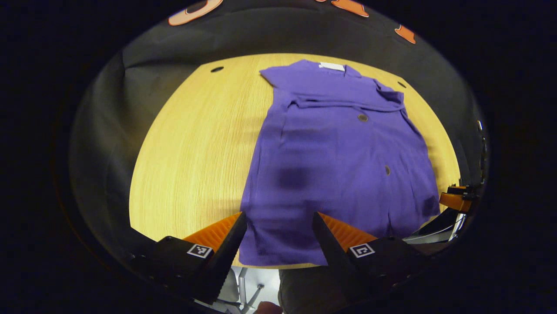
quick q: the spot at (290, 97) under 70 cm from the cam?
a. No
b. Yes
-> b
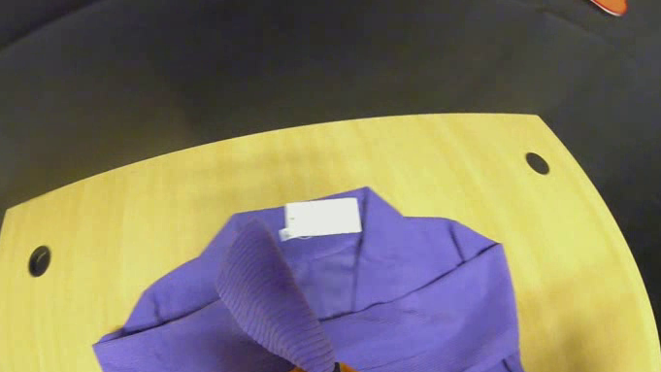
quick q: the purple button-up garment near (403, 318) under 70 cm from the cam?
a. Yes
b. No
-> a
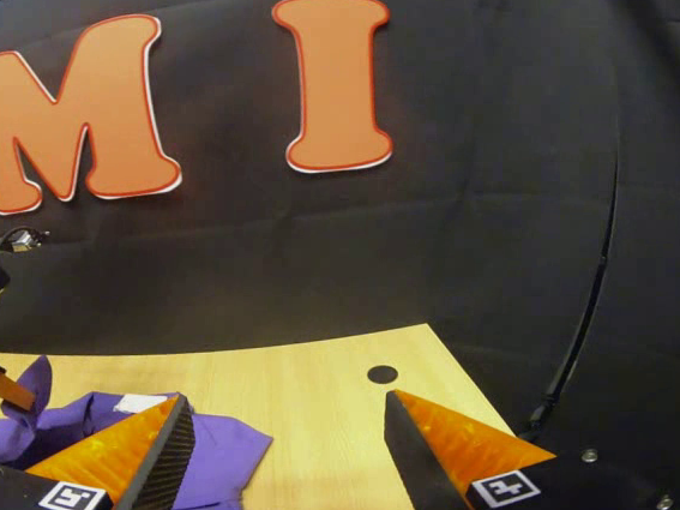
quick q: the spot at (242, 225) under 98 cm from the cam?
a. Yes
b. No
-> a
